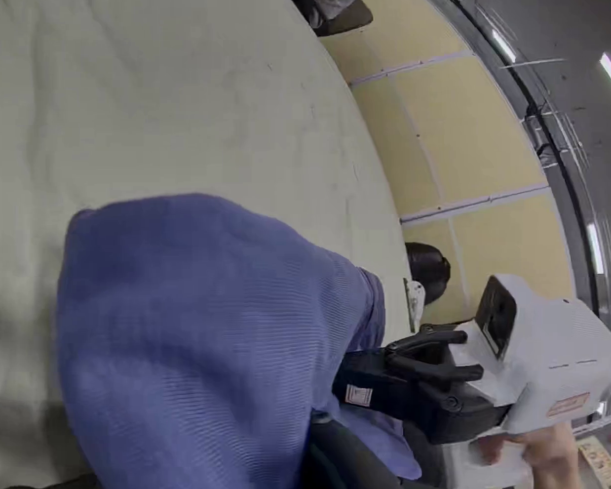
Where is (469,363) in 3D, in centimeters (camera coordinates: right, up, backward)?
(10.6, -6.9, -14.8)

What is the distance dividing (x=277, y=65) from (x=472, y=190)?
147.2 centimetres

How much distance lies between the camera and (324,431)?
0.071m

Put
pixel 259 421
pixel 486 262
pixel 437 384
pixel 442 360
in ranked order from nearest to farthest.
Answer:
pixel 259 421, pixel 437 384, pixel 442 360, pixel 486 262

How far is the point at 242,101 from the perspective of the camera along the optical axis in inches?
7.07

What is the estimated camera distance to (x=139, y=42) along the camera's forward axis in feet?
0.334

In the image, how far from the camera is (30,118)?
0.053 metres

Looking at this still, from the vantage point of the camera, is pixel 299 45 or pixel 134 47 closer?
pixel 134 47

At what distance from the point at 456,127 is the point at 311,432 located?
1.817 m

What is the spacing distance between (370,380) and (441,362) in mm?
54

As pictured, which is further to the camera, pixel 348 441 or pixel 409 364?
pixel 409 364

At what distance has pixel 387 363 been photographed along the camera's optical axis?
0.522 feet

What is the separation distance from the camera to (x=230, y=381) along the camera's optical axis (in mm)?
60

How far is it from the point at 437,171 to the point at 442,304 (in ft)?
2.373

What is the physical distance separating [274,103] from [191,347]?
235 mm

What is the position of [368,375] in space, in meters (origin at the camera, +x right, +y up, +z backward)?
(0.041, -0.077, -0.156)

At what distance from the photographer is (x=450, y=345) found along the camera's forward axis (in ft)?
0.544

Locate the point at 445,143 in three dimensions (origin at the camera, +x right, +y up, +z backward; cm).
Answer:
(82.5, 59.4, -147.5)

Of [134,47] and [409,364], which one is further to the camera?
[409,364]

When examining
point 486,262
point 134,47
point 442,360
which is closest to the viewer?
point 134,47

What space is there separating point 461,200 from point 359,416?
60.67 inches

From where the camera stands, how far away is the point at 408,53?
1605 millimetres

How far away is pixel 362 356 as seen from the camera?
170 millimetres
